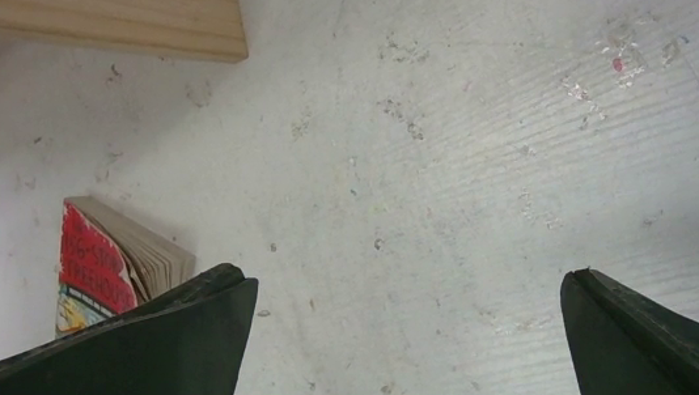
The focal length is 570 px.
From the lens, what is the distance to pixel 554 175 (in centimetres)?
24.5

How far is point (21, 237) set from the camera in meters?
0.546

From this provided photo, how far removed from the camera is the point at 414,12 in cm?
27.9

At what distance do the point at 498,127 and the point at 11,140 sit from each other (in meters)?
0.460

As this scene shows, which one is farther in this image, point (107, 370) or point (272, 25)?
point (272, 25)

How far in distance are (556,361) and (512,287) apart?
40 mm

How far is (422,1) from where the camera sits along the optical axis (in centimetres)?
27.6

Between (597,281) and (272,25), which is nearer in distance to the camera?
(597,281)

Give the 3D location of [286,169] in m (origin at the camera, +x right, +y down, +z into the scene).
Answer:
(-0.036, -0.017, 0.342)

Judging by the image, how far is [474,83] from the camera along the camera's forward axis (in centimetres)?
26.4

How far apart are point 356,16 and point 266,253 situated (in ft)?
0.501

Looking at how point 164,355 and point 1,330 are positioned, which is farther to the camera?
point 1,330

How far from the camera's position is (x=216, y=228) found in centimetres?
38.4

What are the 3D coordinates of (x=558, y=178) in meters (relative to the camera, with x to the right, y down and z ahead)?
(0.093, -0.009, 0.244)

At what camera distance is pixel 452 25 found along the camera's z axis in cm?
26.8

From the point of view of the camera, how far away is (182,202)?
1.320 feet

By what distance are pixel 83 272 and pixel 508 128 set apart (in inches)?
13.45

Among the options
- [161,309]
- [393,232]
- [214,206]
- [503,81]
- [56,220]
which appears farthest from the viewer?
[56,220]

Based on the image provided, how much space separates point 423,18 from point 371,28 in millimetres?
31

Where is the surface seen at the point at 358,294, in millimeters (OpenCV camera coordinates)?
(6, 54, 319)

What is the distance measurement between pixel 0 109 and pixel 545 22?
496mm

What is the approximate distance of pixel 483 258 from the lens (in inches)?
10.63

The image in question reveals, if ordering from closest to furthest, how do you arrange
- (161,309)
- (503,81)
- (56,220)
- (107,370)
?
(107,370) → (161,309) → (503,81) → (56,220)
